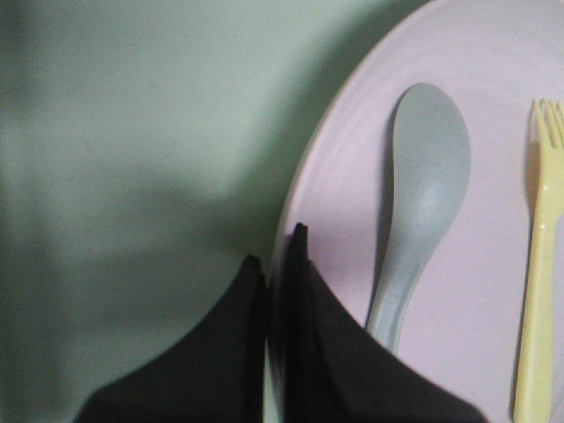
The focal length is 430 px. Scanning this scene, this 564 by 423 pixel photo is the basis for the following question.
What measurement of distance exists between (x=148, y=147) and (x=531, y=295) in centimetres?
18.5

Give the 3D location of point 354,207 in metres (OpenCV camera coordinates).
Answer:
(0.026, 0.006, 0.158)

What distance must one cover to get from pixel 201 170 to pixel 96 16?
51 mm

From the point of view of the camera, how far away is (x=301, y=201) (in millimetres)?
139

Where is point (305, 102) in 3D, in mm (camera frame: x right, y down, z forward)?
(8, -32, 153)

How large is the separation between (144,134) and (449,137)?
11.2 cm

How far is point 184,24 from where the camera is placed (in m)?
0.13

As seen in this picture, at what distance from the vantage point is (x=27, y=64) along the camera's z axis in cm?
11.0

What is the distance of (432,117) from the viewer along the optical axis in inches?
6.47

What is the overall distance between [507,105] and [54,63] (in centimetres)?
18.1

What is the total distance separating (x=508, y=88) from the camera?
0.640 feet

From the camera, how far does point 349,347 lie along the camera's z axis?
0.08 meters

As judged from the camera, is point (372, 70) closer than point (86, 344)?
No

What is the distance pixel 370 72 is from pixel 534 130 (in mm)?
105

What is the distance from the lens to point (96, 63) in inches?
4.68

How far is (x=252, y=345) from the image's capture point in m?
0.08

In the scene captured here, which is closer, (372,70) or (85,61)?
(85,61)

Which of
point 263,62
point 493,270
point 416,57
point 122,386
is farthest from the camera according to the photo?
point 493,270

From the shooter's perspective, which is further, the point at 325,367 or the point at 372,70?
the point at 372,70

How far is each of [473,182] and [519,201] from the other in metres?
0.03

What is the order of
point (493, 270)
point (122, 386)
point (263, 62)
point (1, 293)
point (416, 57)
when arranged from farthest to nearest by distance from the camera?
point (493, 270)
point (416, 57)
point (263, 62)
point (1, 293)
point (122, 386)

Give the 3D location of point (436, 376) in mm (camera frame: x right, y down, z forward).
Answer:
(66, 79, 186)

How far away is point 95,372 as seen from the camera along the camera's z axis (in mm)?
121
